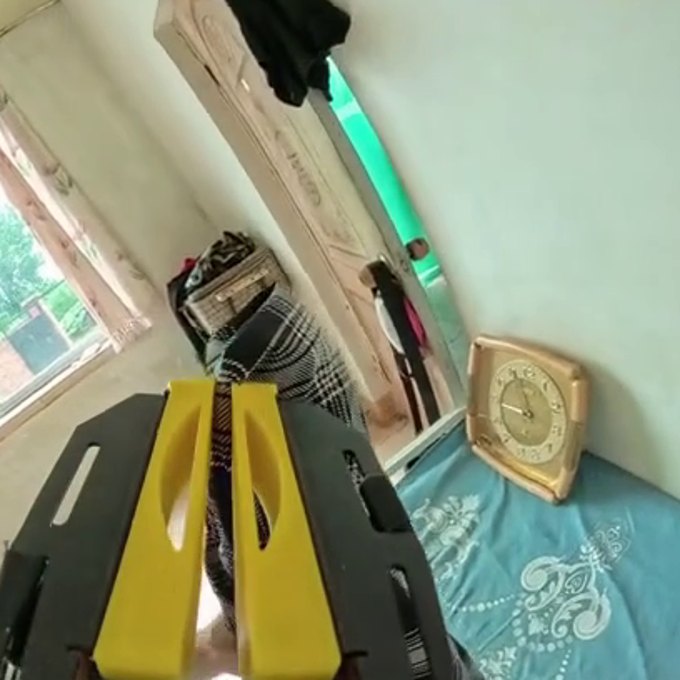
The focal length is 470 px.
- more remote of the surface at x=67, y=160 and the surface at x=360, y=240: The surface at x=67, y=160.
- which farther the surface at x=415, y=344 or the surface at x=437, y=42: The surface at x=415, y=344.
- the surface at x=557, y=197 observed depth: 2.6 feet.
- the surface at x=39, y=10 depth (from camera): 6.9 feet.
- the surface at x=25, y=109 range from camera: 7.1 feet.
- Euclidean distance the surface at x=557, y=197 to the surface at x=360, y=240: 1.9 feet.
